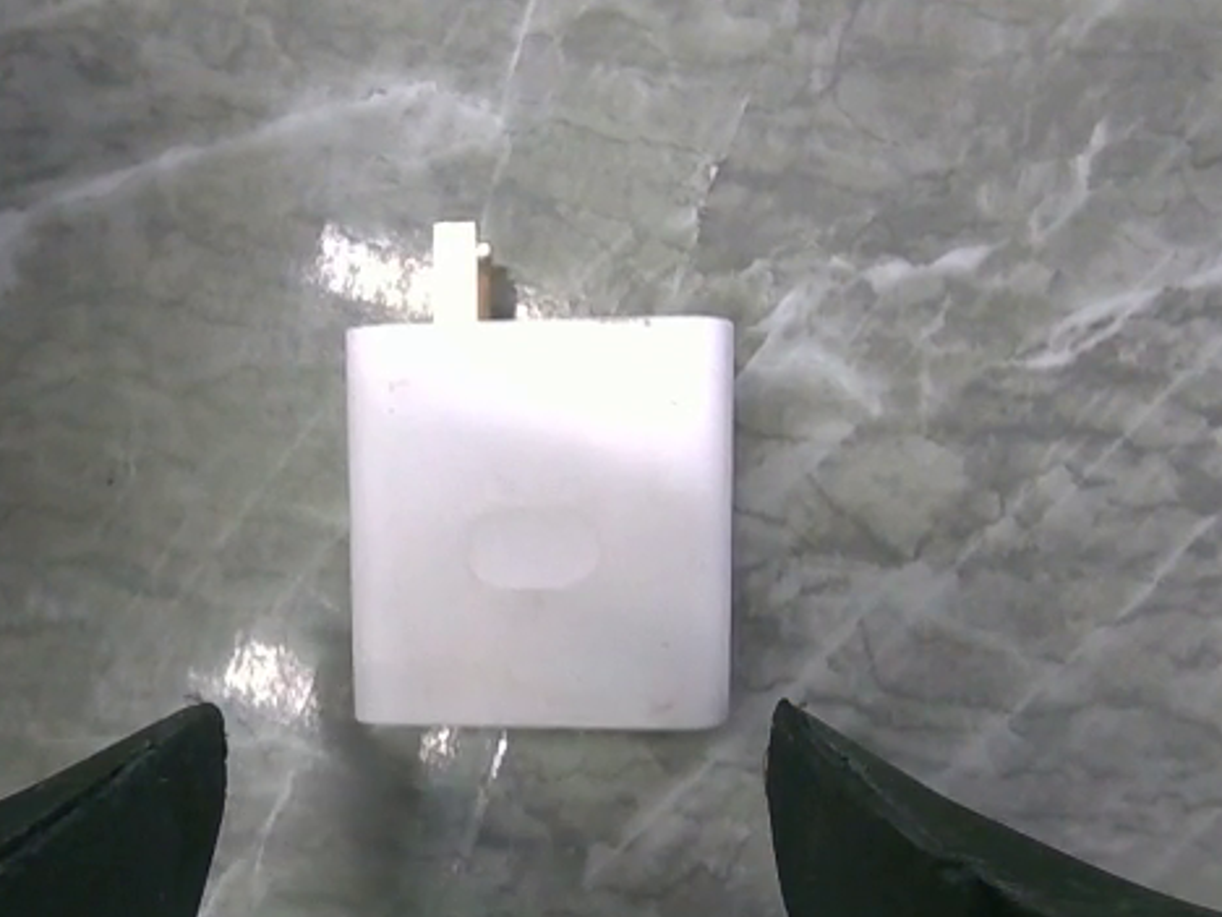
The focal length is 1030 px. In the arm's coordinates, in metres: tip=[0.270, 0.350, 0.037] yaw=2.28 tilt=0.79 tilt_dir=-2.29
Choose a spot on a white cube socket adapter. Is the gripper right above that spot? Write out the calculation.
White cube socket adapter: at (539, 463)
Spot straight below the gripper: (489, 736)
Offset right in the picture ≈ 0.007 m
Offset up in the picture ≈ 0.039 m
Picture right, in the arm's axes = (cos(yaw), sin(yaw)) = (cos(2.28), sin(2.28)) = (-0.651, 0.759)
Picture up, in the arm's axes = (-sin(yaw), cos(yaw)) = (-0.759, -0.651)
Move = offset right × picture right + offset up × picture up = 0.007 × (-0.651, 0.759) + 0.039 × (-0.759, -0.651) = (-0.034, -0.020) m
Target = tip + move = (0.270, 0.350) + (-0.034, -0.020) = (0.236, 0.330) m
Length of the move = √((-0.034)² + (-0.020)²) = 0.039 m
Lined up (within 0.02 m)? 0.039 ≥ 0.02, so no
